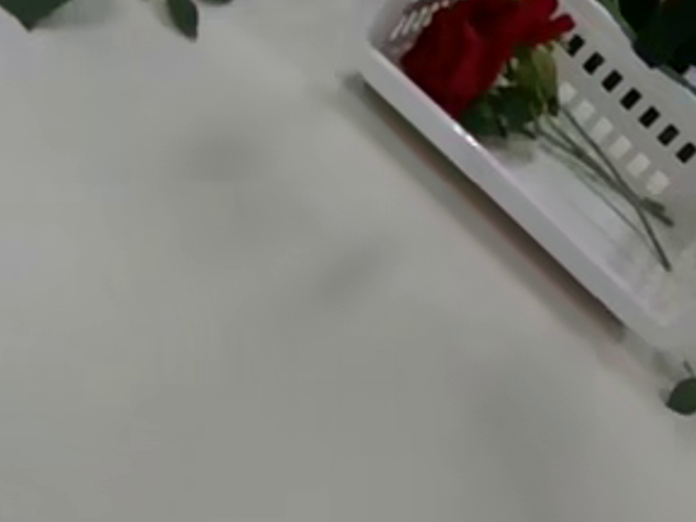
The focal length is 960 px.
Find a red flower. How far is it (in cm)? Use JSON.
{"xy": [461, 54], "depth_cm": 75.8}
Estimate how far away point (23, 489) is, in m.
0.39
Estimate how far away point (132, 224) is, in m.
0.52
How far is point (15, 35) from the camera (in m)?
0.56
